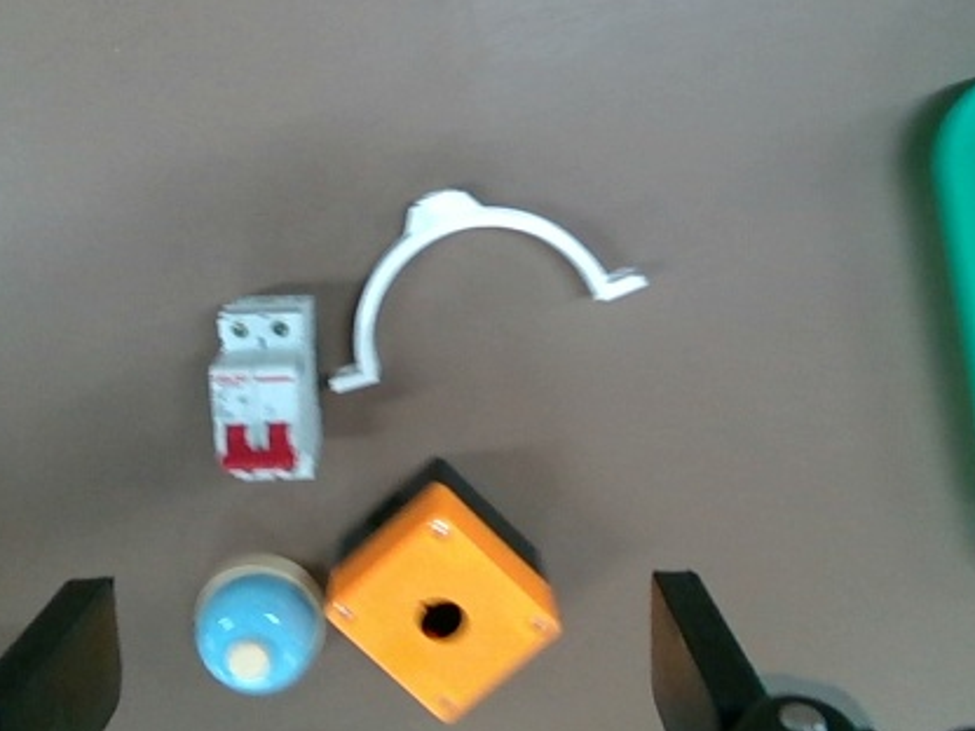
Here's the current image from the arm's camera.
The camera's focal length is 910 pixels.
> Reading across the image the way English is read, which one comes later, the white curved clip or the circuit breaker?
1: the circuit breaker 2: the white curved clip
2
> If someone viewed this photo upside down, would the blue dome look higher than the circuit breaker to them?
1: no 2: yes
2
> If the circuit breaker and the white curved clip traded places in a tray, with the circuit breaker moving to where the white curved clip is, which way in the image would the circuit breaker move, right or left?
1: left 2: right
2
